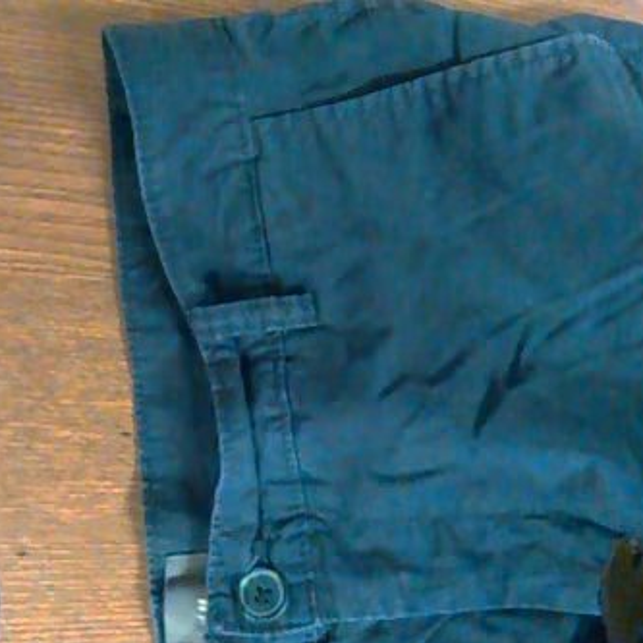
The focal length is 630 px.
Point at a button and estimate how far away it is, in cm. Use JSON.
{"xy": [259, 587], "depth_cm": 20.8}
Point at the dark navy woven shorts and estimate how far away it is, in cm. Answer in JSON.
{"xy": [518, 251], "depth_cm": 24.1}
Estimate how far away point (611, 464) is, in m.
0.239
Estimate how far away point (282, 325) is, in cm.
21.5
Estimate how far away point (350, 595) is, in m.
0.213
